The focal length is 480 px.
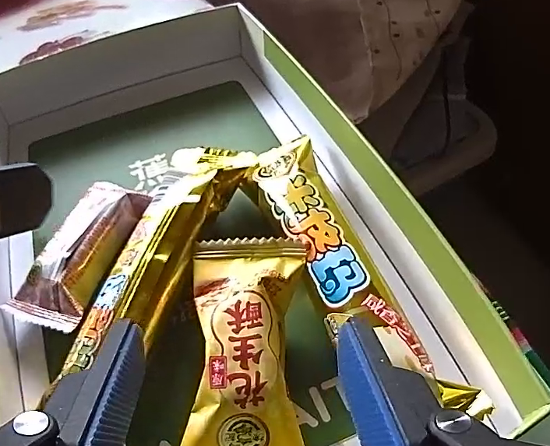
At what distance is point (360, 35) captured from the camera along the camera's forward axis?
564mm

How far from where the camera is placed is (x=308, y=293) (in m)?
0.157

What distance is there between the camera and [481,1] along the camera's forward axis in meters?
0.788

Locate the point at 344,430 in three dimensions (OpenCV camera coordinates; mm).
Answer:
(22, 64, 137)

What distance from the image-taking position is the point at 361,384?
0.322 ft

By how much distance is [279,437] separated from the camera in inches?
4.97

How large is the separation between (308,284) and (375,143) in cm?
52.6

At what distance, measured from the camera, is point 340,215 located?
0.543ft

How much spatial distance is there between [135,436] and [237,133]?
0.473 ft

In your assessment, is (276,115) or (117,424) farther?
(276,115)

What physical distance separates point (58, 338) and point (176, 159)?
3.44 inches

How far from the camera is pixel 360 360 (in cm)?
10.0

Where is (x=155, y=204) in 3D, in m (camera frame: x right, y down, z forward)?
(-0.043, -0.007, 0.170)

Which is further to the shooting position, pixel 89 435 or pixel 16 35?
pixel 16 35

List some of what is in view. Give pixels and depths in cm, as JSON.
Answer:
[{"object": "open box", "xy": [403, 221], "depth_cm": 15.8}]

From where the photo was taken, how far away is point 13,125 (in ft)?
0.772

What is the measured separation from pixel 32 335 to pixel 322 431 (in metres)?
0.108

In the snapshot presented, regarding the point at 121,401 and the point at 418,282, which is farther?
the point at 418,282
